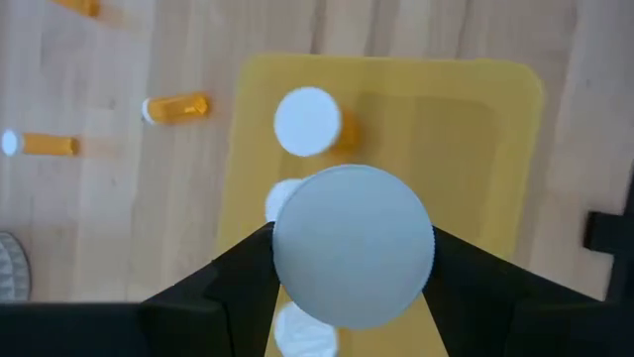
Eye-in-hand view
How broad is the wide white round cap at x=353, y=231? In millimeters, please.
44
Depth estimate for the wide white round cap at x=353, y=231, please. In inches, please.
3.5
